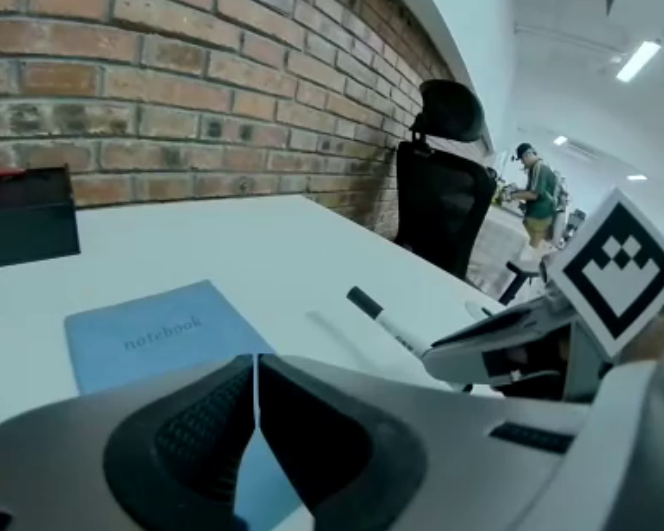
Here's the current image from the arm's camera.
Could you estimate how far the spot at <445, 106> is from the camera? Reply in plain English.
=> From where the picture was taken, the spot at <445, 106> is about 753 mm away.
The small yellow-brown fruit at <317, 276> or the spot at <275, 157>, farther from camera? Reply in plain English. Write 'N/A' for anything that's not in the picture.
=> N/A
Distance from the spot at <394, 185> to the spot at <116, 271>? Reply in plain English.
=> Taking depth into account, the spot at <116, 271> and the spot at <394, 185> are 1239 mm apart.
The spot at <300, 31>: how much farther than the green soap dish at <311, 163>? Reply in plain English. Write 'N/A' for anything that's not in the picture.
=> N/A
